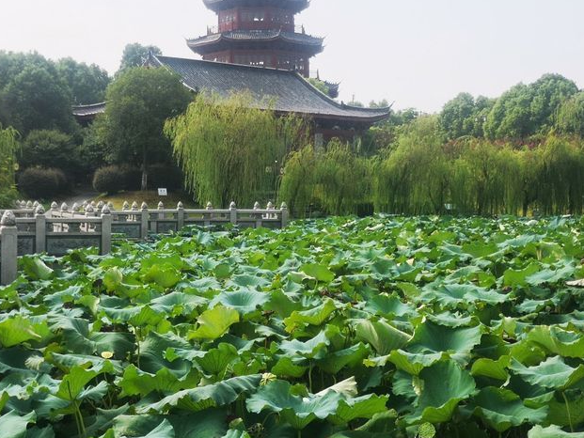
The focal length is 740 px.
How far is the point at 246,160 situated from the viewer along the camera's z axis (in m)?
19.4

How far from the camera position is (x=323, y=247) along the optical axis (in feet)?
24.8

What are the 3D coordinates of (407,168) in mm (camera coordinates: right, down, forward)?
(2726, -1195, 17881)

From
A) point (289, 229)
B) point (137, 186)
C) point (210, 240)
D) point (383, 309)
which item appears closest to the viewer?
point (383, 309)

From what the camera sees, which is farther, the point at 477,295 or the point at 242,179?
the point at 242,179

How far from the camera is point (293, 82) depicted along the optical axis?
113 feet

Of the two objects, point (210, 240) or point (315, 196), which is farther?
point (315, 196)

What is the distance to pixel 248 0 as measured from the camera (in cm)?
3855

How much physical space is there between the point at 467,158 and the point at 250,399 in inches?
671

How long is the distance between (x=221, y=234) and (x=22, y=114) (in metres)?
25.1

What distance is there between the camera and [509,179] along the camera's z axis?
18.3 metres

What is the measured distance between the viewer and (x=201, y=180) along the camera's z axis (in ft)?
64.4

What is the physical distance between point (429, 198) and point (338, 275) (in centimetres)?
1308

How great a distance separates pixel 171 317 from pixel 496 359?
157 cm

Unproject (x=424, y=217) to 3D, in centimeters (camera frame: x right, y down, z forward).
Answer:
(269, -3, 1544)

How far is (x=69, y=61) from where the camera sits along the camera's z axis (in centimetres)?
4005

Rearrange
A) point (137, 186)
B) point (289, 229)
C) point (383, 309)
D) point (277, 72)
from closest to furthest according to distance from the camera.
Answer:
point (383, 309) → point (289, 229) → point (137, 186) → point (277, 72)

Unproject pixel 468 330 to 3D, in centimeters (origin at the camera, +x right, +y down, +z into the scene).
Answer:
(62, 39, 269)

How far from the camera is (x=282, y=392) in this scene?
2117mm

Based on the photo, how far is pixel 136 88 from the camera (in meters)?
27.7

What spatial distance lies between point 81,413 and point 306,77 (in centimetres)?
3742

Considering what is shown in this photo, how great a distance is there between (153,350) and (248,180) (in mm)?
16701

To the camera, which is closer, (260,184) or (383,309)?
(383,309)
